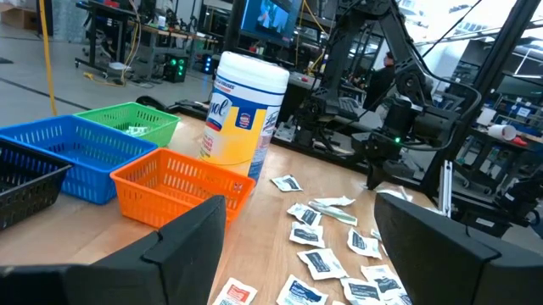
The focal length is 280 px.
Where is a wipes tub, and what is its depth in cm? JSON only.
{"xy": [244, 107], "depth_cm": 37.0}
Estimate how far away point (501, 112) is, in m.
3.811
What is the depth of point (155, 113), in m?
0.542
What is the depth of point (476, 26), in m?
3.493
